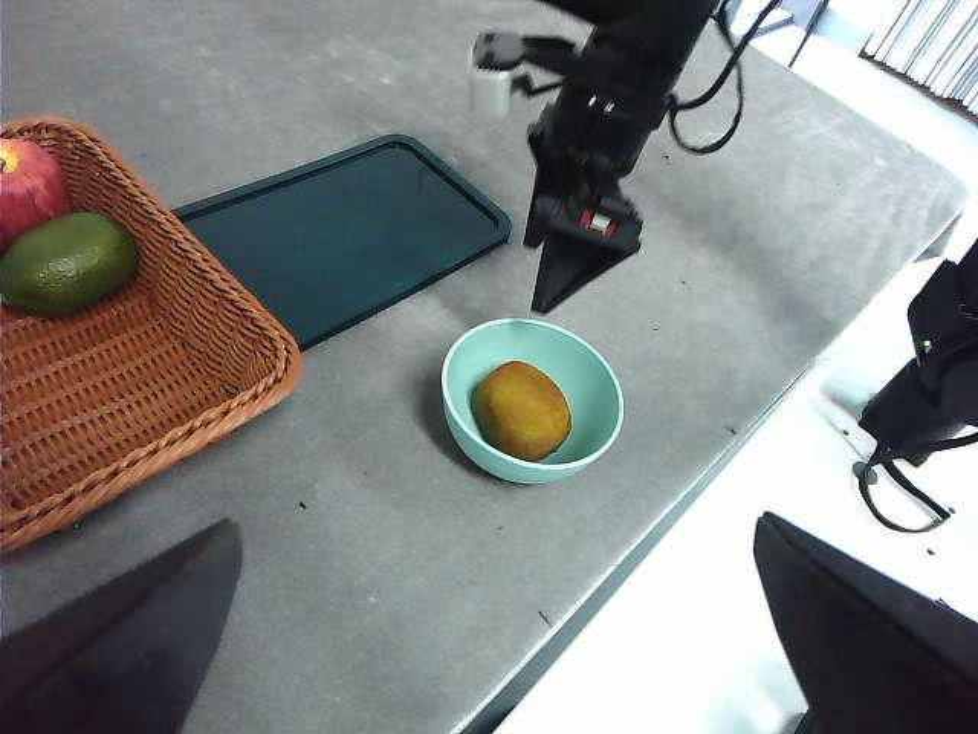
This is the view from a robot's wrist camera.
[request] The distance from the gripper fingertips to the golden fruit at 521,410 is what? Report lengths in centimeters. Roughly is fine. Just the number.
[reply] 33
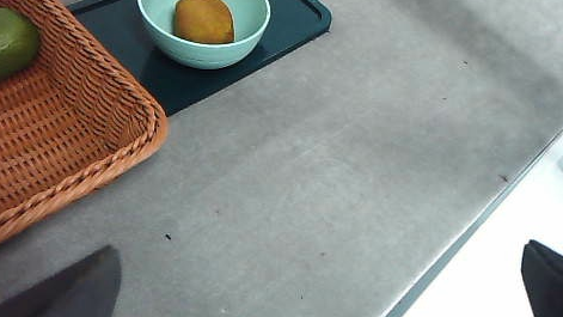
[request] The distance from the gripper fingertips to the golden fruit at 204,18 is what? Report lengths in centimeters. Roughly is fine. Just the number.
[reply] 43
